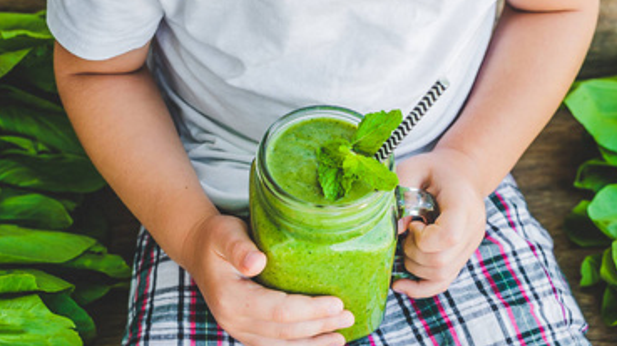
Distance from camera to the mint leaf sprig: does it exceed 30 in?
no

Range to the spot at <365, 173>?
approximately 22.4 in

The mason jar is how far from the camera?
approximately 23.4 in

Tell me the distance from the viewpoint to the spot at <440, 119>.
approximately 30.0 in

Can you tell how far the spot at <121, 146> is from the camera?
approximately 28.6 in

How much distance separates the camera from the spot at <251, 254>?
approximately 24.3 in

